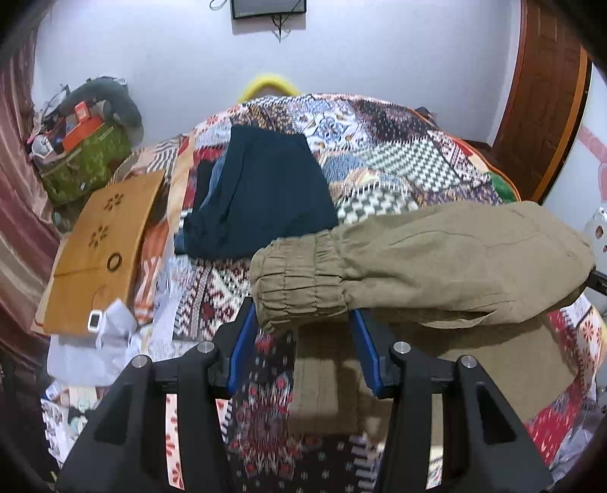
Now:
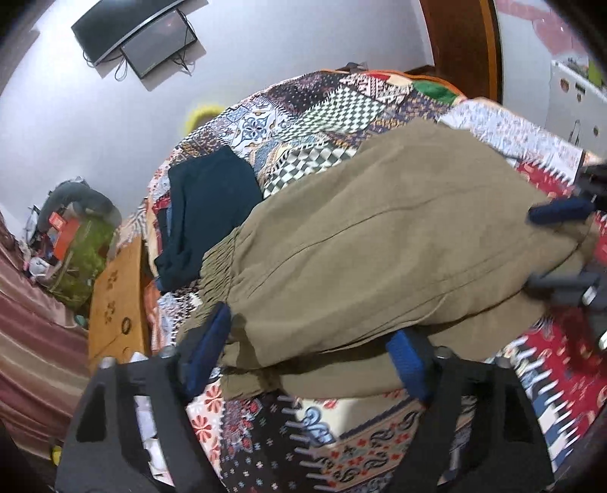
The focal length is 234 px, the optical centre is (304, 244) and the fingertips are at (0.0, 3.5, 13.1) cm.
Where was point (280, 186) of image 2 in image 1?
[360, 214]
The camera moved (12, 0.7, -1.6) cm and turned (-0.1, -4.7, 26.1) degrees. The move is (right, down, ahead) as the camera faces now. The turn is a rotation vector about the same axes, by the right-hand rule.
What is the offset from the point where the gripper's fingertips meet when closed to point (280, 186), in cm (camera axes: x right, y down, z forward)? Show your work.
Same point in image 1: (360, 214)
Lens distortion: small
Corrected for the turn = (360, 214) rotated by (0.1, 4.7, -26.1) degrees = (360, 187)
Parallax in x = 360 - 280 = 80 px
Pixels from centre = 360 - 304 = 56 px
Depth = (focal length · move right - pixels from centre · move ahead) / parallax = (234 · 12 - 56 · (-1.6)) / 80 = (2808 - (-89.6)) / 80 = 2897.6 / 80 = 36.2 cm
Right of the camera ≈ -3.8 cm
Down from the camera ≈ -9.2 cm
Offset = (right, down, depth) - fingertips = (-3.8, -9.2, 36.2) - (0.0, 3.5, 13.1) = (-3.8, -12.7, 23.1) cm
Would the fingertips close on that exact spot? no
